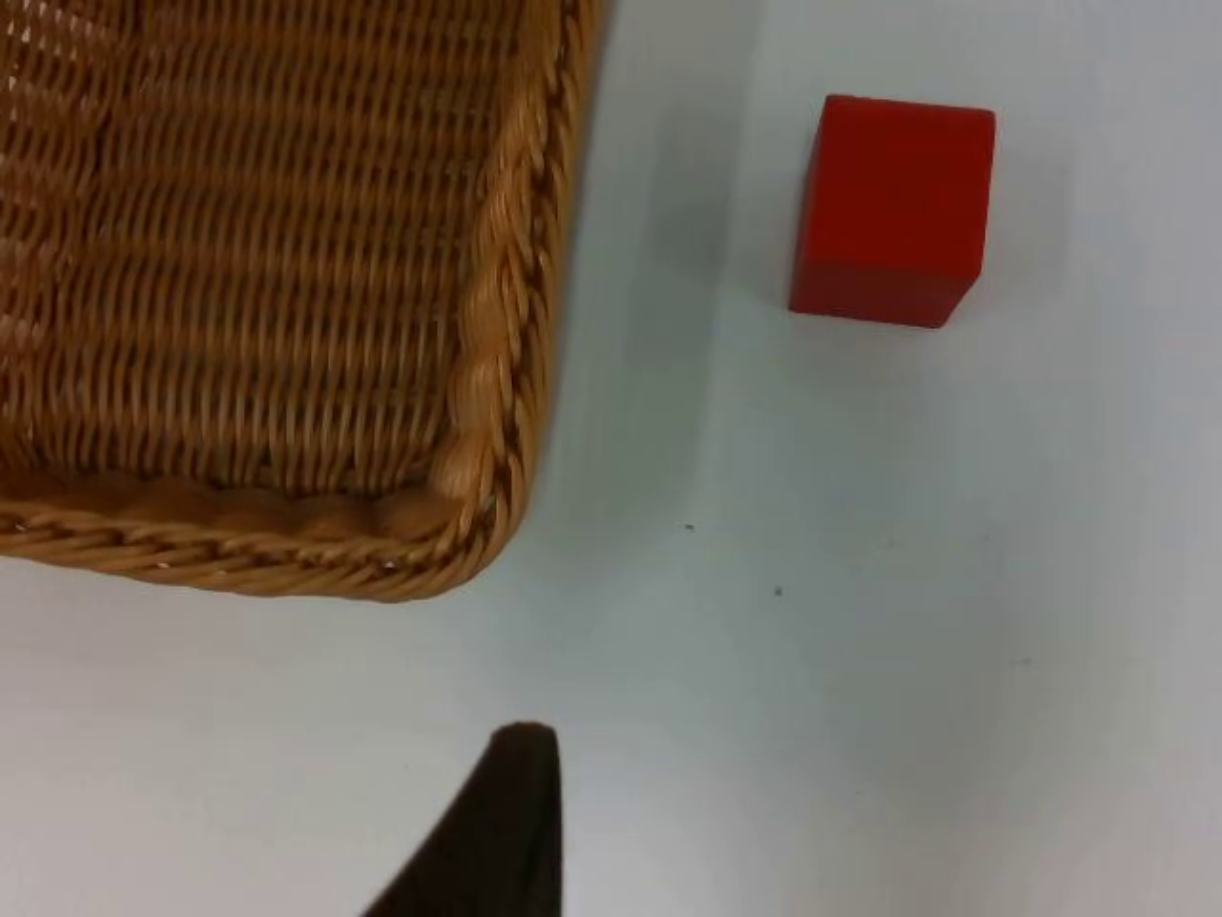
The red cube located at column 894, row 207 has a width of five centimetres.
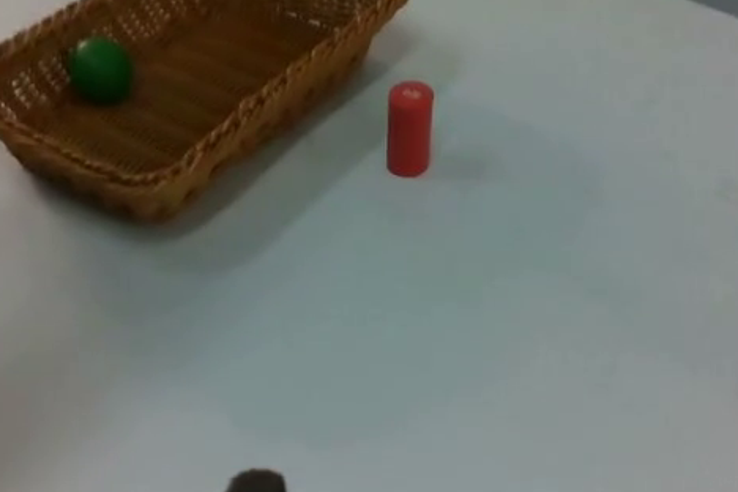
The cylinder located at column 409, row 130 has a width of three centimetres.
